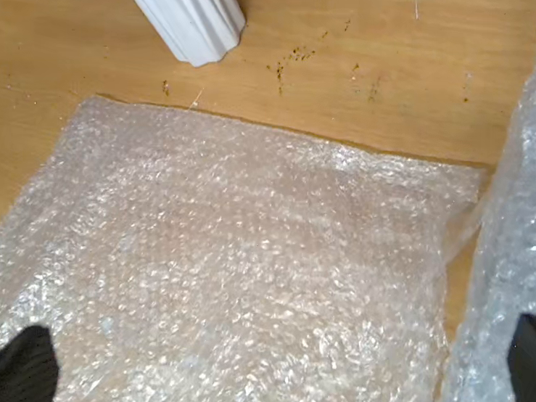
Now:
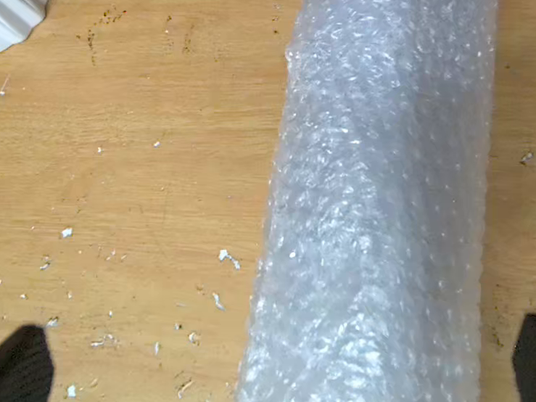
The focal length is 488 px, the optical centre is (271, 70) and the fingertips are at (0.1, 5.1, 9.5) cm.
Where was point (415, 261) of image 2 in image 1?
out of view
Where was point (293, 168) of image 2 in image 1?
[523, 246]
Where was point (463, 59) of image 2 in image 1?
out of view
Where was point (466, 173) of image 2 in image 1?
out of view
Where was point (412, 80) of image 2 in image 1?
out of view
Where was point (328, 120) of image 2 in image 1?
out of view
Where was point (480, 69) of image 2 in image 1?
out of view
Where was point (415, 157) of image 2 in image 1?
out of view
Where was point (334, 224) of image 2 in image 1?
out of view
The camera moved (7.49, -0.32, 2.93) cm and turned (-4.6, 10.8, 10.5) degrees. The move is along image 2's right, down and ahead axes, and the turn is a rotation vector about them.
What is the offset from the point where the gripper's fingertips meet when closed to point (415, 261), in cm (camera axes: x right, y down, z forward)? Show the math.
Same point in image 1: out of view, so can't triangulate
Depth by eye ~ 19.5 cm
Right of the camera ~ 5.7 cm
Down from the camera ~ 7.1 cm
From the fingertips = (right, down, depth) - fingertips = (5.7, 7.1, 19.5) - (0.1, 5.1, 9.5) = (5.6, 2.0, 10.0) cm
Between the fingers? no
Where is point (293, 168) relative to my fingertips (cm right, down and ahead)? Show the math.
Same point in image 1: (523, 246)
Lens distortion: small
Without the rotation = (523, 246) rotated by (4.6, -10.8, -10.5) degrees = (433, 156)
Parallax in x = 433 - 293 = 140 px
Pixels from centre = 433 - 271 = 162 px
Depth = (focal length * move right - pixels from centre * move ahead) / parallax = (488 * 7.49 - 162 * 2.93) / 140 = (3655.12 - 474.66) / 140 = 3180.46 / 140 = 22.7 cm
Right of the camera ~ 1.0 cm
Down from the camera ~ 4.2 cm
From the fingertips = (right, down, depth) - fingertips = (1.0, 4.2, 22.7) - (0.1, 5.1, 9.5) = (0.9, -0.9, 13.2) cm
Between the fingers? no
